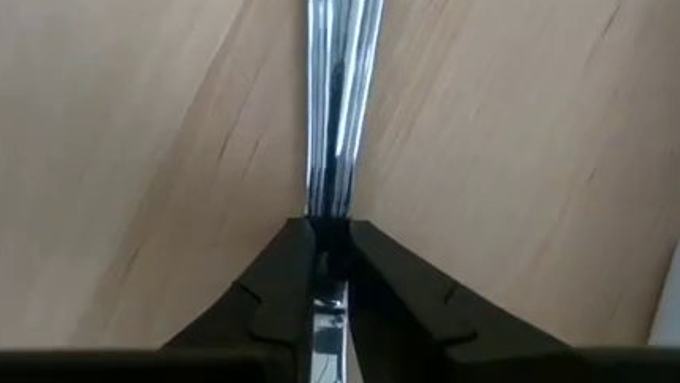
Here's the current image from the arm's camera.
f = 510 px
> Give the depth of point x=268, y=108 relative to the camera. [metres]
0.107 m
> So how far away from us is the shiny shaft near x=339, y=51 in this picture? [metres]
0.108 m
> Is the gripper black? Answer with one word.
Yes
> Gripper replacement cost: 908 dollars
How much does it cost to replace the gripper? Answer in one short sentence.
Replacing the gripper costs 908 dollars.
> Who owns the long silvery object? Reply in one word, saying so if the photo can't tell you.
Unknown
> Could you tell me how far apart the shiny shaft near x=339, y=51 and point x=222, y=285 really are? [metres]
0.055 m
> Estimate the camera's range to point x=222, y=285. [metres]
0.108 m
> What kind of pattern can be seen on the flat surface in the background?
It has a wood-grain pattern with a few thin dark streaks.
